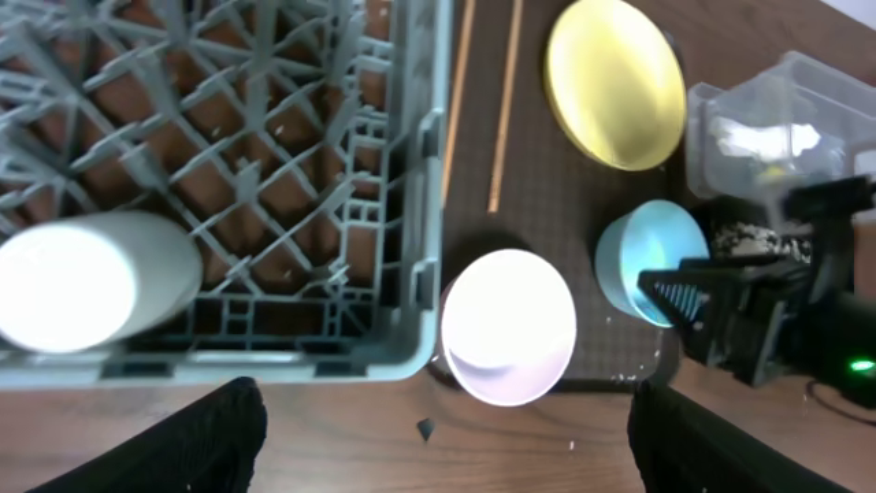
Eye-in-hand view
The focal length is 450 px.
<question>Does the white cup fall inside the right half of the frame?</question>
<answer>no</answer>
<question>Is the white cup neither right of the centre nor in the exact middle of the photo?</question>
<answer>yes</answer>
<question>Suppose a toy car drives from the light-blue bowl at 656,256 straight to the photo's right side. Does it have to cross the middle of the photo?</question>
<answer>no</answer>
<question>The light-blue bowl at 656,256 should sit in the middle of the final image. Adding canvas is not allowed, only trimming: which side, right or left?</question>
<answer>left</answer>
